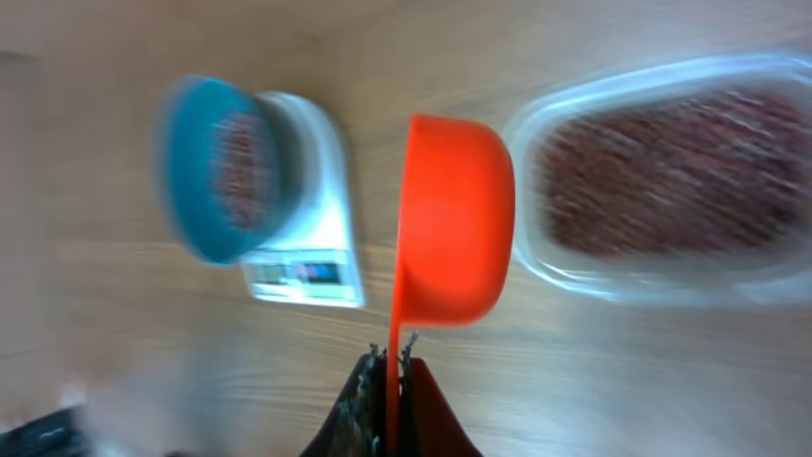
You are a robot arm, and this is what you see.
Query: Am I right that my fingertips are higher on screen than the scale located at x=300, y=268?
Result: no
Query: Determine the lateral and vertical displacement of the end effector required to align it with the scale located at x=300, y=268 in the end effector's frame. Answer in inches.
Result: 4.4 in to the left and 5.9 in down
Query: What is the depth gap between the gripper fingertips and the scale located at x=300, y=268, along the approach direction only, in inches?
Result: 12.0 in
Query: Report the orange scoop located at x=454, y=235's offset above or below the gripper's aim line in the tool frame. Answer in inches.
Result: 1.1 in up
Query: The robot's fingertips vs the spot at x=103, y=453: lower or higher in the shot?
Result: higher
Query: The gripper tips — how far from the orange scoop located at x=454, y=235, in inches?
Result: 1.4 in
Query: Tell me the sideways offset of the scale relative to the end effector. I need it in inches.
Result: 4.4 in to the left
